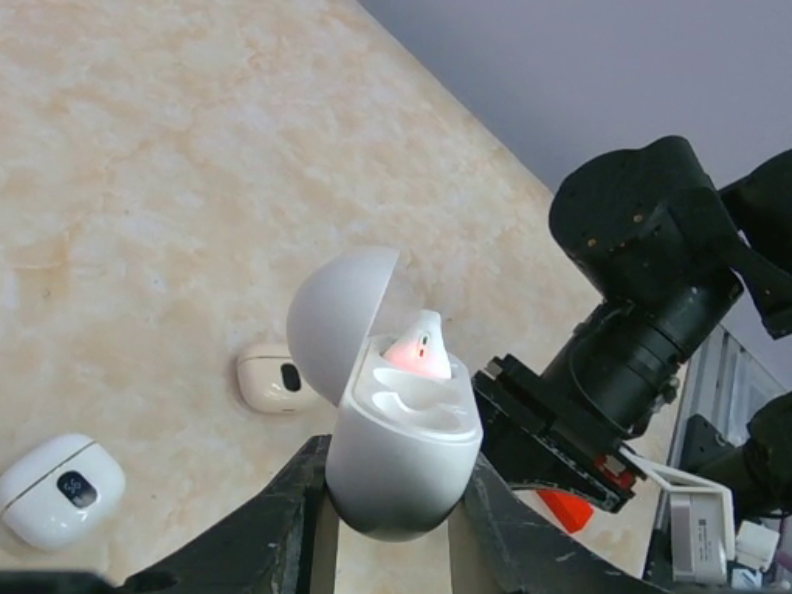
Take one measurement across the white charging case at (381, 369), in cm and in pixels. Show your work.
True size ≈ 4.7 cm
Opposite edges: (349, 252), (425, 531)
Size in the image = √((425 - 349)² + (531 - 252)²) = 289 px
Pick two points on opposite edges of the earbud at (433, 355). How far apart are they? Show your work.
True size ≈ 1.1 cm
Opposite edges: (407, 332), (452, 372)
Size in the image = √((452 - 407)² + (372 - 332)²) = 60 px
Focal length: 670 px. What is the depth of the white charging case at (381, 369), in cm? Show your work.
Distance = focal length × true size / size in the image = 670 × 4.7 / 289 = 10.9 cm
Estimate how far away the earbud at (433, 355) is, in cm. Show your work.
Distance = focal length × true size / size in the image = 670 × 1.1 / 60 = 12.3 cm
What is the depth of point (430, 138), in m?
0.694
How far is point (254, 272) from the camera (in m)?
0.467
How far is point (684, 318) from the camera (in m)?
0.339
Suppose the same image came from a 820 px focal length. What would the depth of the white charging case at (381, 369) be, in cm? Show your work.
Distance = focal length × true size / size in the image = 820 × 4.7 / 289 = 13.3 cm
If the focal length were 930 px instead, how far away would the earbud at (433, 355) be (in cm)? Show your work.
Distance = focal length × true size / size in the image = 930 × 1.1 / 60 = 17.1 cm
